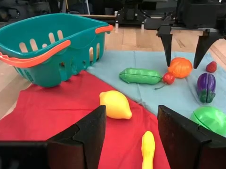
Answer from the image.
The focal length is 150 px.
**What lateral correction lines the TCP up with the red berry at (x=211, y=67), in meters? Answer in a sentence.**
The left/right gap between the gripper fingers and the red berry at (x=211, y=67) measures 0.211 meters right.

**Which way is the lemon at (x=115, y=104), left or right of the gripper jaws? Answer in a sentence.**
Relative to my fingers, the lemon at (x=115, y=104) is on my left.

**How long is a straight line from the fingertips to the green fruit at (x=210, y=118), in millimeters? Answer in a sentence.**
Measured at the fingertips, my distance to the green fruit at (x=210, y=118) is 151 millimeters.

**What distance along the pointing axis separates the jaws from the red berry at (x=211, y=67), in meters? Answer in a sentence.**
The approach depth from the fingertips to the red berry at (x=211, y=67) is about 0.260 meters.

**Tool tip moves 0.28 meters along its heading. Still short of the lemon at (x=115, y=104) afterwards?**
no

